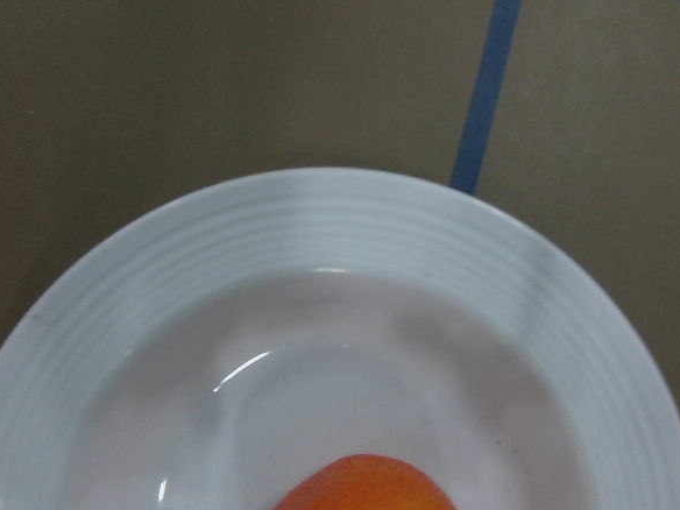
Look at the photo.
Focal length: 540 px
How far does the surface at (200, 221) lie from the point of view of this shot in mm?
165 mm

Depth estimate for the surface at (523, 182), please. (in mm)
203 mm

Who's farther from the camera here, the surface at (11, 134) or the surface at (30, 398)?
the surface at (11, 134)

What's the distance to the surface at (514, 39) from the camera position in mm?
211 mm

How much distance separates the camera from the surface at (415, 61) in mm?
209 mm

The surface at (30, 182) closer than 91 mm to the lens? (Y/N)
N

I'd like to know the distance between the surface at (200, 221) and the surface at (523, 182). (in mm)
119 mm

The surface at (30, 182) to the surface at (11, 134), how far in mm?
20 mm

